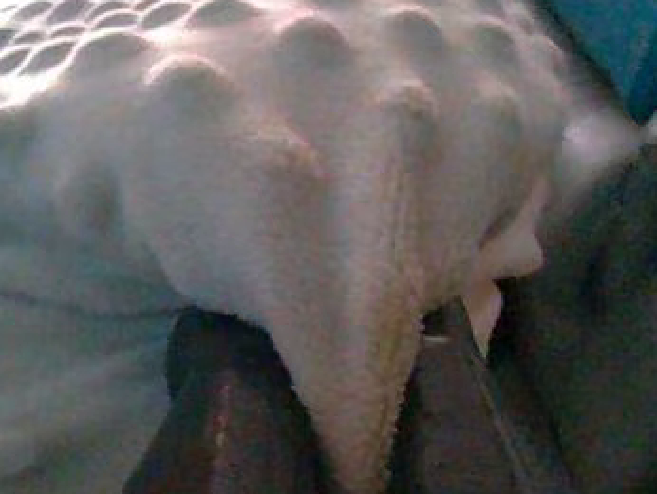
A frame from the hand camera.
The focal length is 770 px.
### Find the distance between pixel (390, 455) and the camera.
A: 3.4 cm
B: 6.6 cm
B

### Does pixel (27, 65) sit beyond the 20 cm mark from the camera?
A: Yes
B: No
B

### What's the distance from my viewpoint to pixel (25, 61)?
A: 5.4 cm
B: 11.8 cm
B

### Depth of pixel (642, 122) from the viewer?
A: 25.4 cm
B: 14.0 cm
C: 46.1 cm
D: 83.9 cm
D

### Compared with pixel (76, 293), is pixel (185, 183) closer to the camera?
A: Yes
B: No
A

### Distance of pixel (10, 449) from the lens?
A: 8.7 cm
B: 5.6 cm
A

